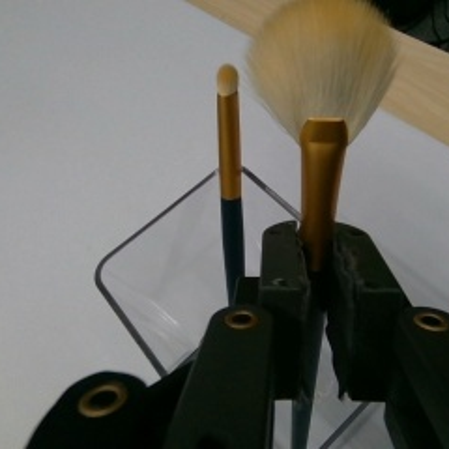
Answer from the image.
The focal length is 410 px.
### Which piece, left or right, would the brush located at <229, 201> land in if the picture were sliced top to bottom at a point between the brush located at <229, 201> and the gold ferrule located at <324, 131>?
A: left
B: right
A: left

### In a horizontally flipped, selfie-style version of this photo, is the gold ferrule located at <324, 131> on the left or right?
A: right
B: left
B: left

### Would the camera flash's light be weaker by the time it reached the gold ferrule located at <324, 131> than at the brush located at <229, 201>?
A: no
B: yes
A: no

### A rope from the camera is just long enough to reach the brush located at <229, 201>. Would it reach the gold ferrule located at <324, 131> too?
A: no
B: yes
B: yes

